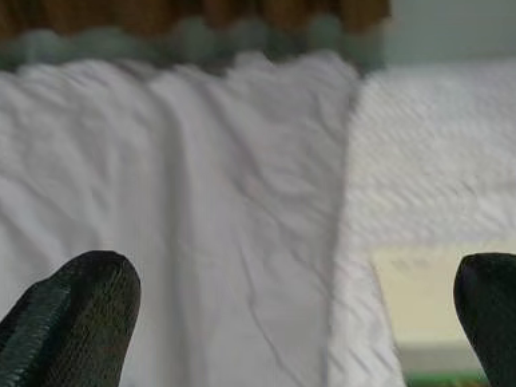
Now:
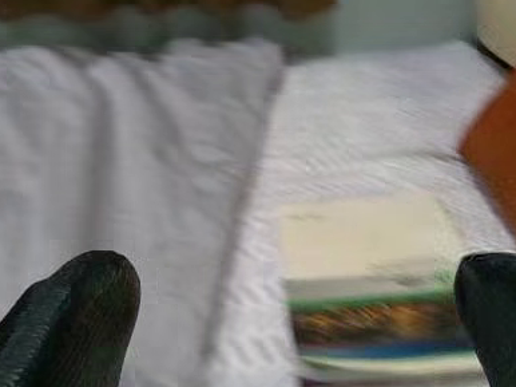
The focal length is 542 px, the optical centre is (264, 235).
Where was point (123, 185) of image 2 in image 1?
[201, 221]
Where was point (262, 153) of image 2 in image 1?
[348, 182]
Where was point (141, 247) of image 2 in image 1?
[227, 297]
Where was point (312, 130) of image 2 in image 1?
[399, 156]
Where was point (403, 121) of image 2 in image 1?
[502, 146]
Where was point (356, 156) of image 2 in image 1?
[455, 188]
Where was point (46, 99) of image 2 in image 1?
[109, 118]
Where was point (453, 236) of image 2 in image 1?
out of view
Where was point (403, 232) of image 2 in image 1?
out of view
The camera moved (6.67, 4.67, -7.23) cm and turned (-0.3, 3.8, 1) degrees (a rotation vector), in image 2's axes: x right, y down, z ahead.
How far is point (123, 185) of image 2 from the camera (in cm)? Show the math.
Same point in image 1: (201, 221)
Lens distortion: small
Corrected for the turn = (201, 221) rotated by (0.3, -3.8, -1) degrees = (164, 219)
Disparity in x = 164 − 123 = 41 px
Pixels from centre = 164 − 264 = -100 px
Depth = (focal length × move right − pixels from centre × move ahead) / disparity = (542 × 6.67 − (-100) × (-7.23)) / 41 = (3615.14 − 723) / 41 = 2892.14 / 41 = 70.5 cm
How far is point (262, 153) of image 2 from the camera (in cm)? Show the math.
Same point in image 1: (348, 182)
Lens distortion: small
Corrected for the turn = (348, 182) rotated by (0.3, -3.8, -1) degrees = (311, 178)
Disparity in x = 311 − 262 = 49 px
Pixels from centre = 311 − 264 = 47 px
Depth = (focal length × move right − pixels from centre × move ahead) / disparity = (542 × 6.67 − 47 × (-7.23)) / 49 = (3615.14 − (-339.81)) / 49 = 3954.95 / 49 = 80.7 cm
